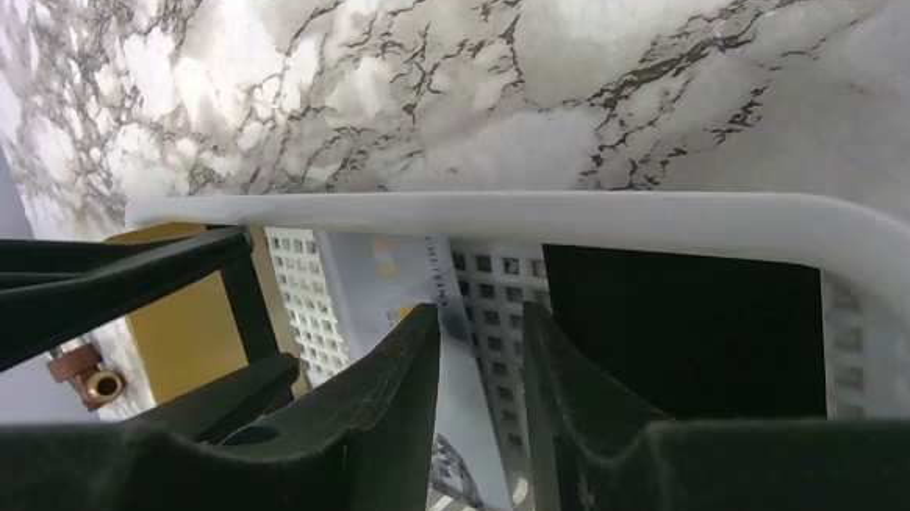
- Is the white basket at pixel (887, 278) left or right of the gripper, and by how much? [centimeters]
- 6.7 centimeters to the right, roughly.
